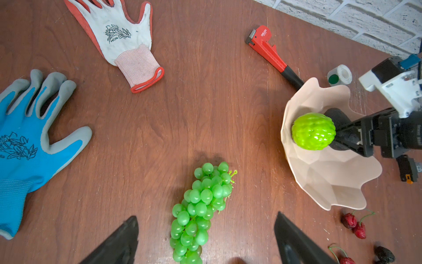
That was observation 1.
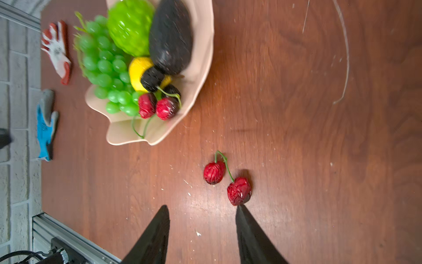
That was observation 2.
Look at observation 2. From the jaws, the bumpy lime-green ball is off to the left as seen in the photo.
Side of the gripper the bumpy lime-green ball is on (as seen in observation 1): right
